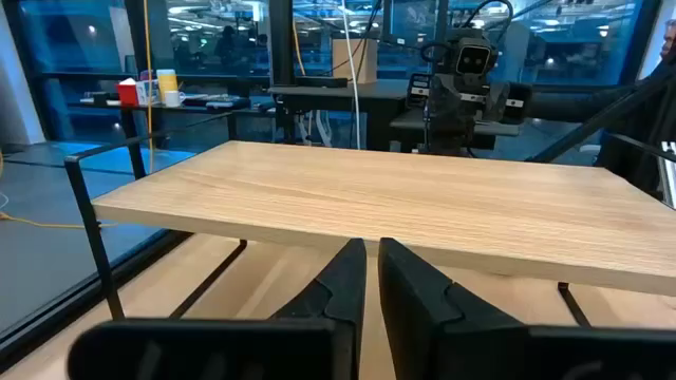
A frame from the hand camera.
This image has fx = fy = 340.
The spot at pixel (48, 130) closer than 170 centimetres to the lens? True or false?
False
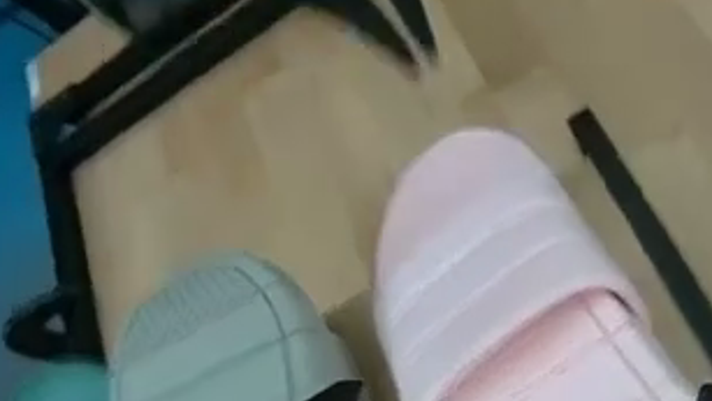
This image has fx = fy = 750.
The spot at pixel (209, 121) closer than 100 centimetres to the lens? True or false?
True
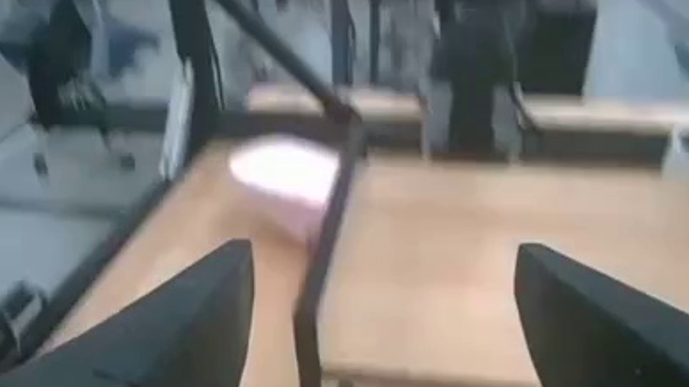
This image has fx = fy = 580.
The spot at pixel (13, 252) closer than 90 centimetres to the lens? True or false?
False
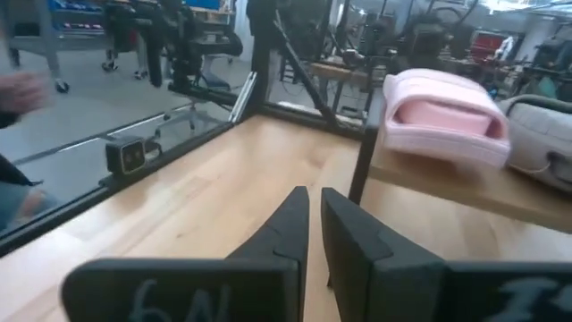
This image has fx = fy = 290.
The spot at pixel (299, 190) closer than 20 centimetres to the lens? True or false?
True
